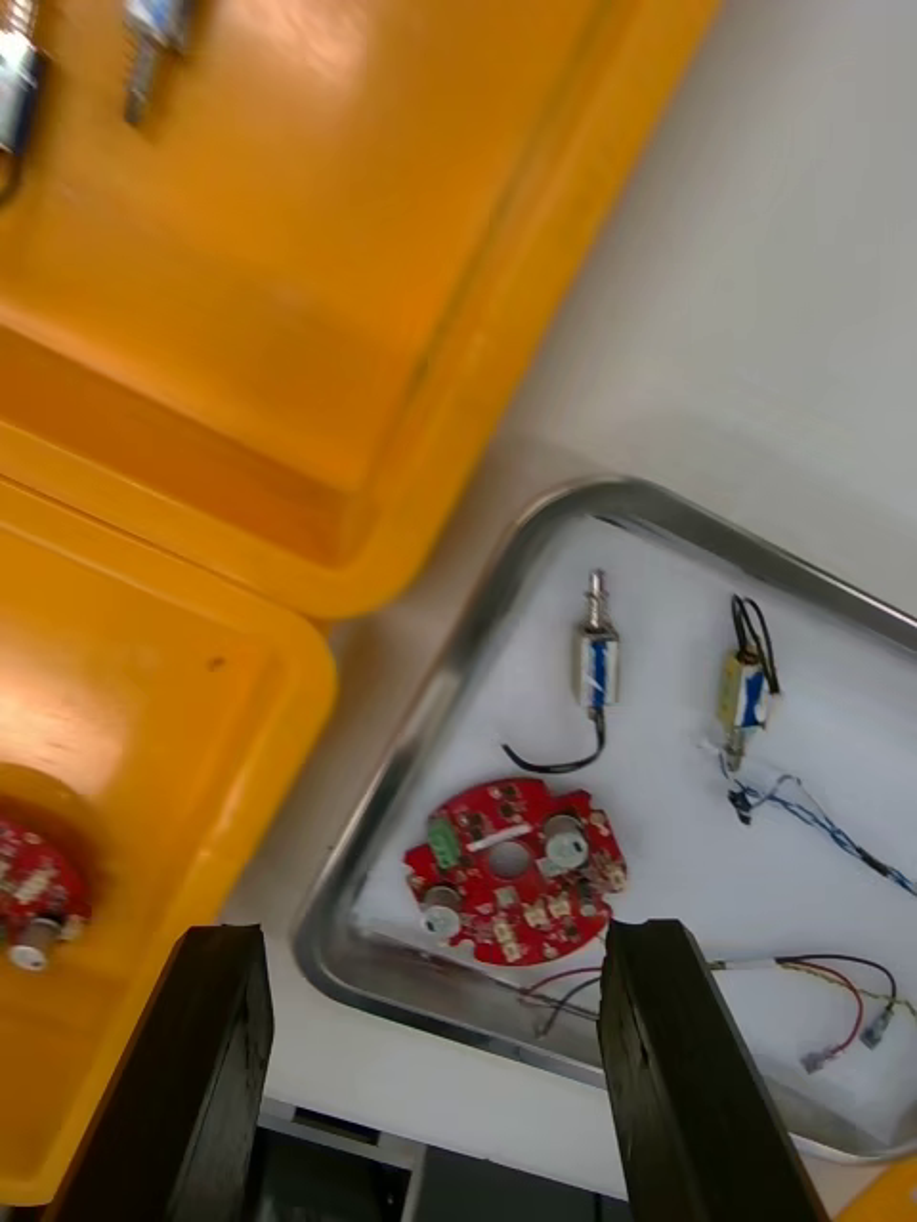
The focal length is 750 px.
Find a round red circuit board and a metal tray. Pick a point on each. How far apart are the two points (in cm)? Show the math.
Round red circuit board: pixel (524, 871), depth ~ 32.5 cm
Metal tray: pixel (325, 940), depth ~ 32.1 cm
Difference across the image ~ 9.0 cm
Depth difference = 32.5 - 32.1 = 0.4 cm
Straight-line distance = sqrt(difference across the image**2 + depth difference**2) = sqrt(9.0**2 + 0.4**2) = 9.0 cm
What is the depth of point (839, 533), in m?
0.283
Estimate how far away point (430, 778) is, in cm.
31.5
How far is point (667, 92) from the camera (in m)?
0.171
